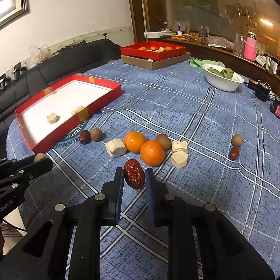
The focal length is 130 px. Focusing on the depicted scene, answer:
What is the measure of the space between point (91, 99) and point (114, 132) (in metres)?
0.155

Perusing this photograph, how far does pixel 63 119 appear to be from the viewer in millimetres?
273

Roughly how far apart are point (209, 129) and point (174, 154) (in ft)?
0.339

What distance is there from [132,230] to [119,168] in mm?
77

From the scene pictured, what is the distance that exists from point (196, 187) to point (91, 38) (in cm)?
167.0

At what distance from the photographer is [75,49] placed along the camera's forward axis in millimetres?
998

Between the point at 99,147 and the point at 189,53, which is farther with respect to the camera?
the point at 189,53

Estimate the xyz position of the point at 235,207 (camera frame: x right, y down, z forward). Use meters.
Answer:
(0.131, 0.089, 0.127)

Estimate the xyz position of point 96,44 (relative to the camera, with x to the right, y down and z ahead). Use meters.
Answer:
(-0.438, -1.005, 1.062)

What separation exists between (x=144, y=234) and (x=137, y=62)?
0.569 metres

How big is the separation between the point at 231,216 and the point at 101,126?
0.873 feet

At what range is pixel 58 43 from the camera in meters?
0.928

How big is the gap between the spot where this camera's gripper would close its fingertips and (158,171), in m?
0.060

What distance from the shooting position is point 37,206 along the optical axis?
13.2 centimetres

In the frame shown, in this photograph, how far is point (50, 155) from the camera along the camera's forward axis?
8.26 inches

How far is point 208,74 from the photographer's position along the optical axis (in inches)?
13.35

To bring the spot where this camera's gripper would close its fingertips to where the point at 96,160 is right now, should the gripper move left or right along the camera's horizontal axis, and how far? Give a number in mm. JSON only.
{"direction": "left", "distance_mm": 63}

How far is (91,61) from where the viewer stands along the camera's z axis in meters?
1.109

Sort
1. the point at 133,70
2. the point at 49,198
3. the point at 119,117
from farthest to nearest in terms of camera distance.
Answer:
the point at 133,70 → the point at 119,117 → the point at 49,198

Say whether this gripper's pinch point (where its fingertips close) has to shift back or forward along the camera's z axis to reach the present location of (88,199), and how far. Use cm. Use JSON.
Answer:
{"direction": "back", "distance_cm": 5.6}

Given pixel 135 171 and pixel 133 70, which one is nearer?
pixel 135 171

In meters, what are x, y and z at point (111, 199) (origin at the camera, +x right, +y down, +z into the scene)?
(-0.018, 0.038, 0.077)

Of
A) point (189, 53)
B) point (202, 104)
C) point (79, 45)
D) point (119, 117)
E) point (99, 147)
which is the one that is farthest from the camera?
point (79, 45)

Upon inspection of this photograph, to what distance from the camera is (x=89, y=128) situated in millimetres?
249

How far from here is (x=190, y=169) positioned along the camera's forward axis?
17.8 centimetres

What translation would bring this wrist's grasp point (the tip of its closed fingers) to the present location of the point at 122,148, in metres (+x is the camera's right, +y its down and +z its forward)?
(-0.020, -0.025, 0.060)

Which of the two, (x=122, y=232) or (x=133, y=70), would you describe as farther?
(x=133, y=70)
